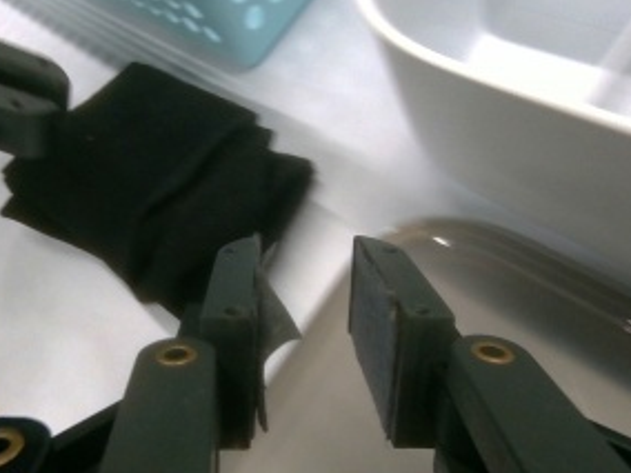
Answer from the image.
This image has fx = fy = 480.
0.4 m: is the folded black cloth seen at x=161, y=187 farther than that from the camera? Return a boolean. False
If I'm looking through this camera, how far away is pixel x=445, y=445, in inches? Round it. 3
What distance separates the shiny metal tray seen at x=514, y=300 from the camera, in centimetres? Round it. 15
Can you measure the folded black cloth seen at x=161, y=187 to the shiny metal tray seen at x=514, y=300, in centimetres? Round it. 14
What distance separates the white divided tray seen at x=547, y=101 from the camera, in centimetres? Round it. 9
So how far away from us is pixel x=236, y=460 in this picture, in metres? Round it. 0.16
